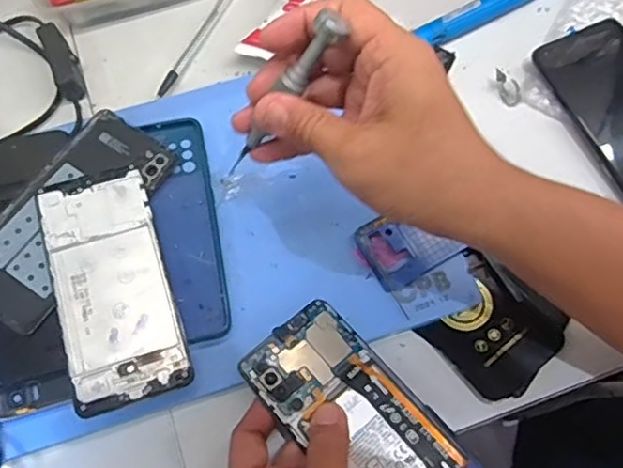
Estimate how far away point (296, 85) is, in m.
0.321
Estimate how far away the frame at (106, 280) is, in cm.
38.9
